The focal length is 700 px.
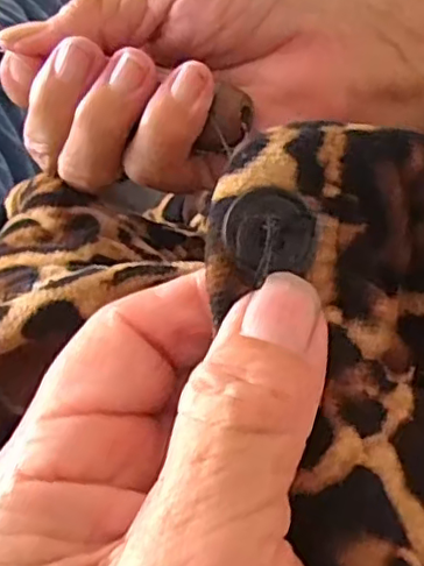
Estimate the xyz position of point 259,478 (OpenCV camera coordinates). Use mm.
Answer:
(8, 31, 114)

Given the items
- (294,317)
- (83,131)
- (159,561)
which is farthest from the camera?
(83,131)

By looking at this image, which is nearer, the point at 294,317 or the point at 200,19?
the point at 294,317

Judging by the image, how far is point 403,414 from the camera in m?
0.137

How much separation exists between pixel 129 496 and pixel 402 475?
0.050 metres

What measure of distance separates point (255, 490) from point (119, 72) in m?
0.138

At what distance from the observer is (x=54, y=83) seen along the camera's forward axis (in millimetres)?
214

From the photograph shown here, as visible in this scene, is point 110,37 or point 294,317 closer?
point 294,317

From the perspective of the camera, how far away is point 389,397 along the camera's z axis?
139 mm

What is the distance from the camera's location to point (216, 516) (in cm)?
10.9

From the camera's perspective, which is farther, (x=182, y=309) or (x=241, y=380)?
(x=182, y=309)

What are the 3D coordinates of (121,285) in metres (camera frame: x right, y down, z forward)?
(-0.021, 0.001, 0.168)

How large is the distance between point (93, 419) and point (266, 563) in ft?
0.140

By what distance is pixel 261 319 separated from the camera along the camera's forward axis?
13.4cm

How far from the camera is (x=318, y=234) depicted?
0.490 ft

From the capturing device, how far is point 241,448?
11.5cm

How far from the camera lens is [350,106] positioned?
0.225 meters

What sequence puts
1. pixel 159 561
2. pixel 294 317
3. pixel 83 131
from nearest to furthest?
pixel 159 561 → pixel 294 317 → pixel 83 131

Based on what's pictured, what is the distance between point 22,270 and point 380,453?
10.3 centimetres

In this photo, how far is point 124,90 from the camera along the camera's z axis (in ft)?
0.682

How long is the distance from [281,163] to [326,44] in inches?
3.45

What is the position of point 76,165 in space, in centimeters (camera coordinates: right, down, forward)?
(-4.3, -3.8, 22.4)

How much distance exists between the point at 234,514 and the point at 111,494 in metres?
0.029
